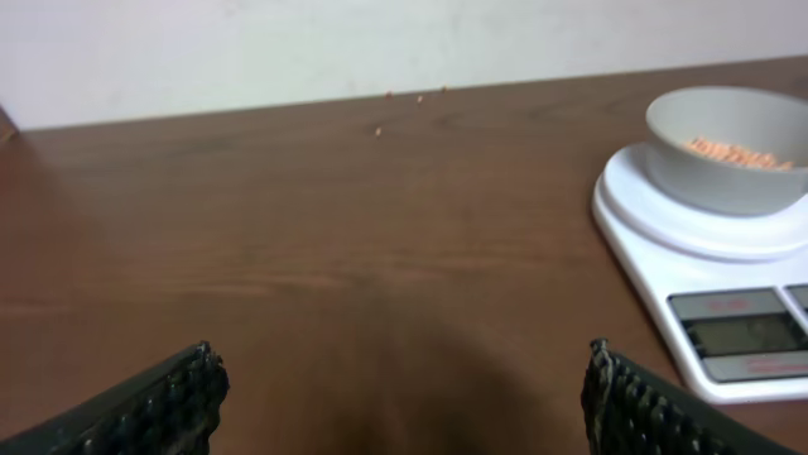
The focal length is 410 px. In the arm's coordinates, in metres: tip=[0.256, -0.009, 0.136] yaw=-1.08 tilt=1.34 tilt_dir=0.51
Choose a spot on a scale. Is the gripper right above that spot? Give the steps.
Scale: pixel (716, 266)
Where the gripper would land: below the picture
Gap right in the picture ≈ 0.194 m
Gap up in the picture ≈ 0.140 m
Picture right, in the arm's axes = (cos(yaw), sin(yaw)) = (cos(-1.08), sin(-1.08)) = (0.471, -0.882)
Picture up, in the arm's axes = (-sin(yaw), cos(yaw)) = (0.882, 0.471)
Move = gap right × picture right + gap up × picture up = 0.194 × (0.471, -0.882) + 0.140 × (0.882, 0.471) = (0.215, -0.105) m
New position = tip + move = (0.256, -0.009) + (0.215, -0.105) = (0.471, -0.114) m
Distance to move = √(0.215² + (-0.105)²) = 0.239 m
Lined up (within 0.02 m)? 0.239 ≥ 0.02, so no
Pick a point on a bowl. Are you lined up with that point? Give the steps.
Bowl: pixel (755, 119)
Where the gripper would land: below the picture
Gap right in the picture ≈ 0.263 m
Gap up in the picture ≈ 0.245 m
Picture right, in the arm's axes = (cos(yaw), sin(yaw)) = (cos(-1.08), sin(-1.08)) = (0.471, -0.882)
Picture up, in the arm's axes = (-sin(yaw), cos(yaw)) = (0.882, 0.471)
Move = gap right × picture right + gap up × picture up = 0.263 × (0.471, -0.882) + 0.245 × (0.882, 0.471) = (0.340, -0.117) m
New position = tip + move = (0.256, -0.009) + (0.340, -0.117) = (0.596, -0.126) m
Distance to move = √(0.340² + (-0.117)²) = 0.360 m
Lined up (within 0.02 m)? 0.360 ≥ 0.02, so no
